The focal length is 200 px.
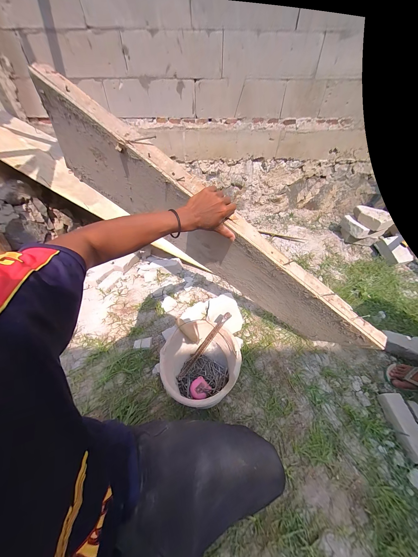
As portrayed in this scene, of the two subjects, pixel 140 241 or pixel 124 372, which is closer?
pixel 140 241

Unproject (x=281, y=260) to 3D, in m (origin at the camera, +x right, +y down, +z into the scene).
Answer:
(0.189, -0.047, 0.523)

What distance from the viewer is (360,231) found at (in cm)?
140.9

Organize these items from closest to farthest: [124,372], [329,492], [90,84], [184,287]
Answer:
[329,492], [124,372], [184,287], [90,84]

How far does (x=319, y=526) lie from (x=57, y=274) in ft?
2.88

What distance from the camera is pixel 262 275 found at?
0.61m

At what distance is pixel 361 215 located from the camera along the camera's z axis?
140.5cm

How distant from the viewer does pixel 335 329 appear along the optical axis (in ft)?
2.19

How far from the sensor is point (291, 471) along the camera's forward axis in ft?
1.99

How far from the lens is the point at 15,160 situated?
1.10 meters

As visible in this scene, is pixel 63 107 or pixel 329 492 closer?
pixel 63 107

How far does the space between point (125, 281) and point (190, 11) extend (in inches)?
62.97

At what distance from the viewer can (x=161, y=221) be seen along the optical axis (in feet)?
1.38

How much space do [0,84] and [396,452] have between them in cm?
272.5

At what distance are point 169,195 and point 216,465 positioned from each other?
618 mm

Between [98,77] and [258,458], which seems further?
[98,77]

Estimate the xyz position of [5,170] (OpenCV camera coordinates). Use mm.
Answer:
(-1182, -624, 1154)

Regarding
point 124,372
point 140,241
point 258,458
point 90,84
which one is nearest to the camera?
point 140,241

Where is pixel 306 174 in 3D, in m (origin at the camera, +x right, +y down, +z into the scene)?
(0.818, -0.879, 1.675)

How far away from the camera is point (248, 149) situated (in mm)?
1544

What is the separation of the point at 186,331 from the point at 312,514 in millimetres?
617

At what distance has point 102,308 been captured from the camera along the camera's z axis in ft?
3.49

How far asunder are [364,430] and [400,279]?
106.9 centimetres
